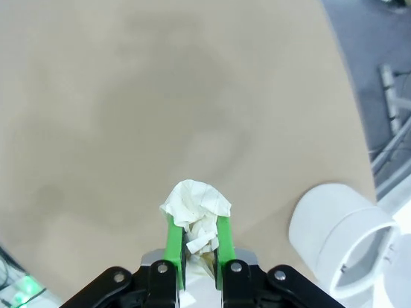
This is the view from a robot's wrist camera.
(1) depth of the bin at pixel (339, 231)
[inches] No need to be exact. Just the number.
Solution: 12
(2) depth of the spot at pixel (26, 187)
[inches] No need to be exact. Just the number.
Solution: 12
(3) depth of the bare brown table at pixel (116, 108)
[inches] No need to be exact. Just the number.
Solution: 12
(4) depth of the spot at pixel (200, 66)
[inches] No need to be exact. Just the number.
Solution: 12
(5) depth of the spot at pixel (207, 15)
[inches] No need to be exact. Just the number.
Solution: 11
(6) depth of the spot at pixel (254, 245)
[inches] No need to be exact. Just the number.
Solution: 17
